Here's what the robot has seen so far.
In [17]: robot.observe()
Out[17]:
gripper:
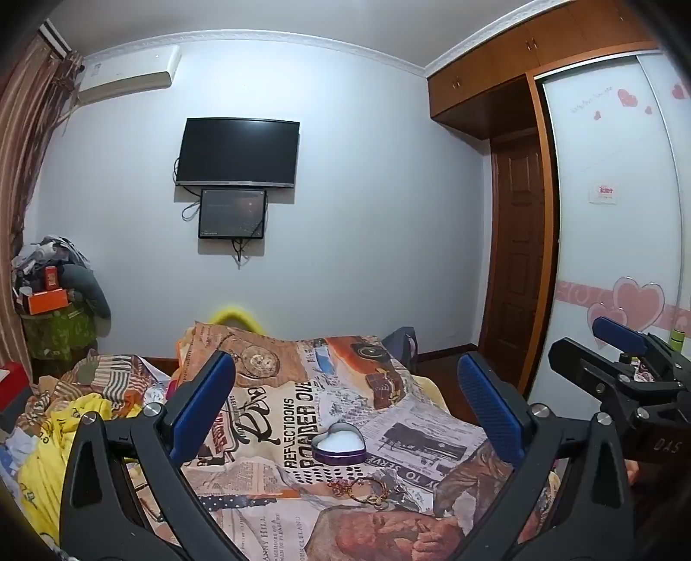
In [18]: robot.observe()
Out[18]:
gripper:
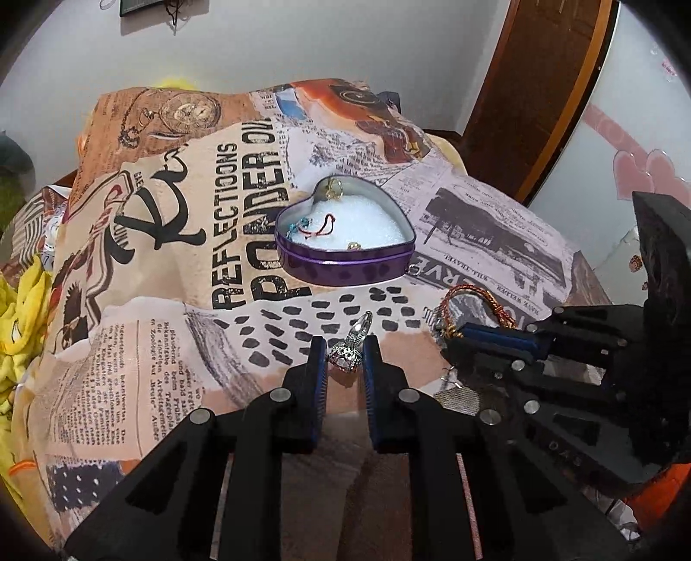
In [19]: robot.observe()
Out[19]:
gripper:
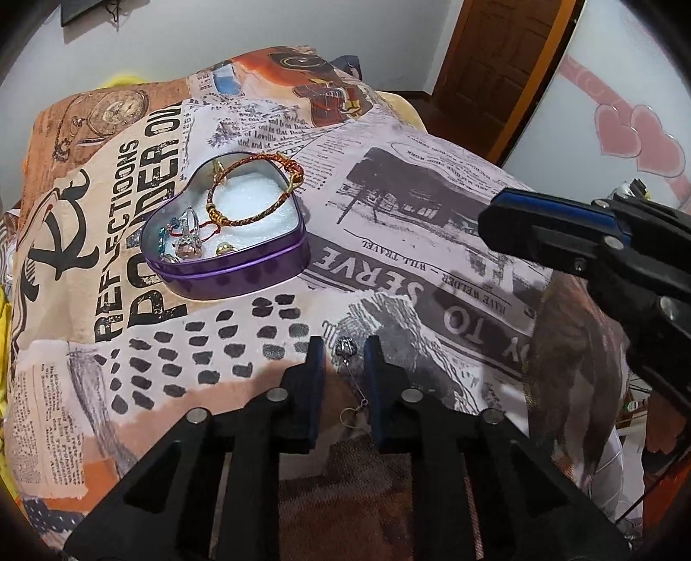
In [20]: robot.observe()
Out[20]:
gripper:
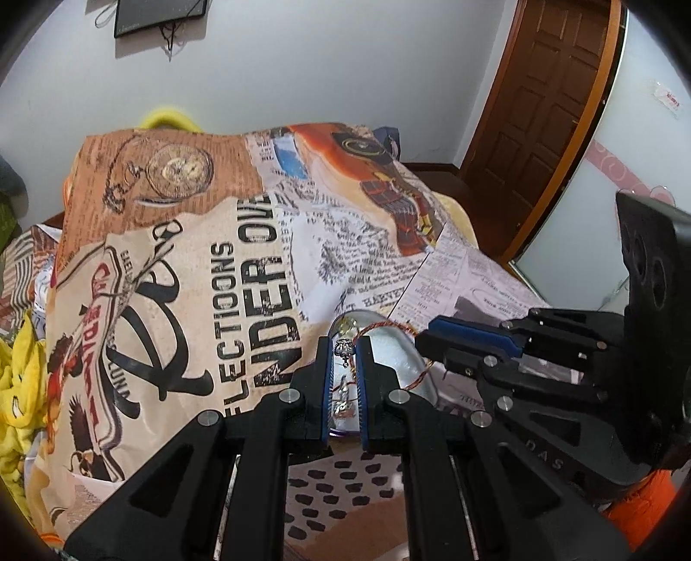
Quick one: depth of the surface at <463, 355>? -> The camera is 0.12 meters from the surface at <463, 355>.
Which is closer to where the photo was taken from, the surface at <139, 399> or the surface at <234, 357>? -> The surface at <139, 399>, I think.
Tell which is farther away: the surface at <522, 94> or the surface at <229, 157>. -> The surface at <522, 94>.
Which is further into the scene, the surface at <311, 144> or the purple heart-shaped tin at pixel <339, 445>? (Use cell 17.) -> The surface at <311, 144> lies farther out.
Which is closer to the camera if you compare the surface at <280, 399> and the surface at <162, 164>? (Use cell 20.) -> The surface at <280, 399>, it seems.
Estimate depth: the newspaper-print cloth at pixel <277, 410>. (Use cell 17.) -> About 0.52 meters.
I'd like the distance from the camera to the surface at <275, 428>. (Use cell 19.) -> Depth: 0.07 meters.
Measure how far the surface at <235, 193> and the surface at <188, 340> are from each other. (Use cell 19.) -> About 0.09 meters apart.
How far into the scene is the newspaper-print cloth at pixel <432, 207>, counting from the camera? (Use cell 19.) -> I'd estimate 0.18 meters.
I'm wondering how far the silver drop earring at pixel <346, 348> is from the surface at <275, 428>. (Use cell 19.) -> The distance is about 0.06 meters.
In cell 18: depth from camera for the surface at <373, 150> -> About 0.33 meters from the camera.
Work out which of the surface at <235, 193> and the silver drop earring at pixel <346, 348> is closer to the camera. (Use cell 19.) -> It's the silver drop earring at pixel <346, 348>.
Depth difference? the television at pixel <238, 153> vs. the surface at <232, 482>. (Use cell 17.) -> The television at pixel <238, 153> is 1.07 meters farther back.
